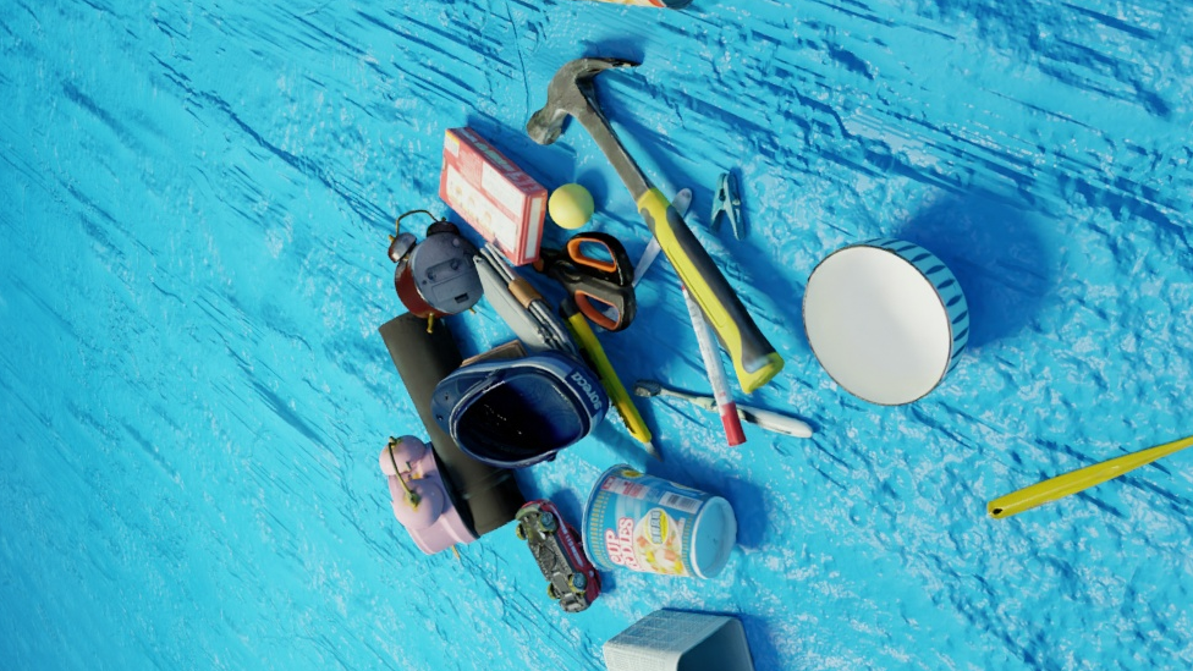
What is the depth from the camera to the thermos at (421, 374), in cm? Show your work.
Edge pixels: (407, 313), (499, 528)
Real span across the line of sight ~ 24.8 cm
Span in the image = sqrt((499 - 407)**2 + (528 - 313)**2) = 234 px
Focal length ~ 1120 px
Depth = focal length * real span / span in the image = 1120 * 24.8 / 234 = 118.7 cm
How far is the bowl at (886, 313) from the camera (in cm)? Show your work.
Edge pixels: (802, 321), (969, 321)
Real span across the line of sight ~ 11.7 cm
Span in the image = 969 - 802 = 167 px
Depth = focal length * real span / span in the image = 1120 * 11.7 / 167 = 78.5 cm
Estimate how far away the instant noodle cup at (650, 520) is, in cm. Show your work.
Edge pixels: (582, 520), (736, 521)
Real span across the line of sight ~ 13.6 cm
Span in the image = sqrt((736 - 582)**2 + (521 - 520)**2) = 154 px
Depth = focal length * real span / span in the image = 1120 * 13.6 / 154 = 98.9 cm
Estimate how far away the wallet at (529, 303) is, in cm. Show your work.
Edge pixels: (484, 244), (578, 358)
Real span across the line of sight ~ 13.9 cm
Span in the image = sqrt((578 - 484)**2 + (358 - 244)**2) = 148 px
Depth = focal length * real span / span in the image = 1120 * 13.9 / 148 = 105.2 cm
